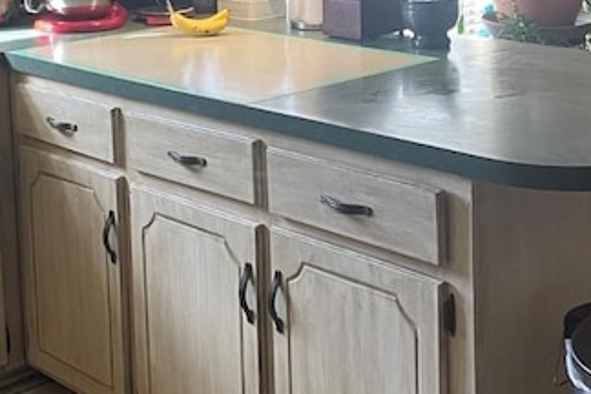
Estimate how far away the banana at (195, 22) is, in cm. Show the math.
Opposite edges: (169, 23), (229, 22)
Physical size ≈ 16.0 cm
Size in pixels = √((229 - 169)² + (23 - 22)²) = 60 px
Focal length ≈ 1180 px
Distance from the camera = focal length · physical size / size in pixels = 1180 · 16.0 / 60 = 314.7 cm
